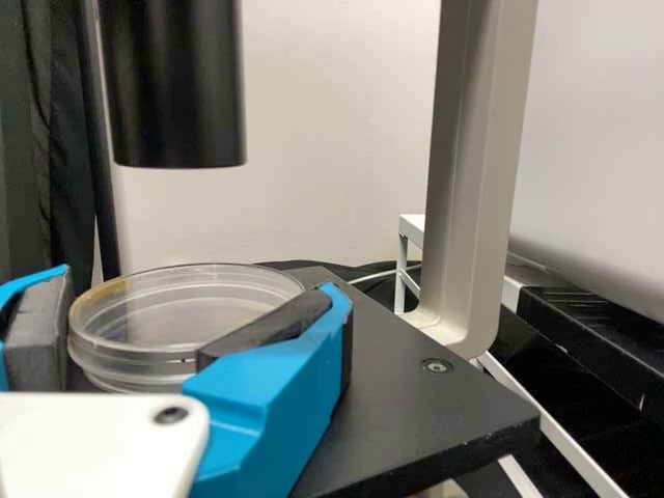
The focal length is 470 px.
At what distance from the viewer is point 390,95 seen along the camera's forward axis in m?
0.906

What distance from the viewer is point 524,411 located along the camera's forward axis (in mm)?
159

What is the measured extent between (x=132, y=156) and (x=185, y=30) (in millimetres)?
43

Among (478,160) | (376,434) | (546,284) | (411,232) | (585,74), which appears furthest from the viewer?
(411,232)

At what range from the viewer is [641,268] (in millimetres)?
250

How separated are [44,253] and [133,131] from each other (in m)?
0.816

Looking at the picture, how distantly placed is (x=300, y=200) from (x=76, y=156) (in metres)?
0.401

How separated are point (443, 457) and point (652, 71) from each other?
22.4 cm

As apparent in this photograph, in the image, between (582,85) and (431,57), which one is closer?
(582,85)

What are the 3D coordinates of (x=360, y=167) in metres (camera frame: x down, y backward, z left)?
(-0.156, -0.931, -0.063)

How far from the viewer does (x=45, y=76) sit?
2.524 ft

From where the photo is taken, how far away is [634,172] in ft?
0.827

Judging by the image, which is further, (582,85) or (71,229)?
(71,229)

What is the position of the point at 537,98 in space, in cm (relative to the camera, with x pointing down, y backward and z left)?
(-10.4, -33.1, -14.7)

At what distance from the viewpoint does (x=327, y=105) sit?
2.925ft

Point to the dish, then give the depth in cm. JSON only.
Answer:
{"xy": [130, 358], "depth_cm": 15.1}

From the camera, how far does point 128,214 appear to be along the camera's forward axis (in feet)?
2.885

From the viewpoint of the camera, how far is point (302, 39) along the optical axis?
2.807ft
